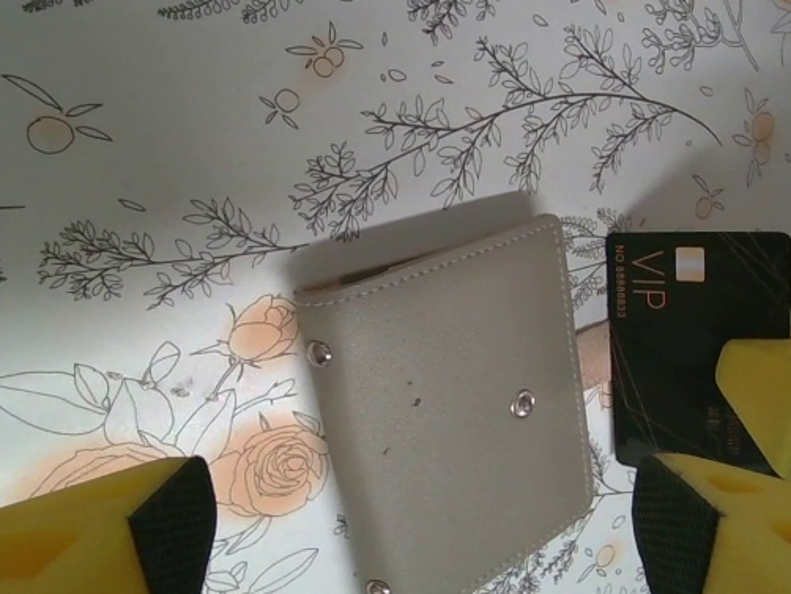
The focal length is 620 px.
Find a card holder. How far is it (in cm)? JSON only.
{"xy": [446, 415], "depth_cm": 17.1}
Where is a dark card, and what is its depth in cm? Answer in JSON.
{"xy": [698, 337], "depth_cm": 19.5}
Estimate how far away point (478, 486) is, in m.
0.18
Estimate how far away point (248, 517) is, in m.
0.16
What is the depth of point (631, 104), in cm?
20.2
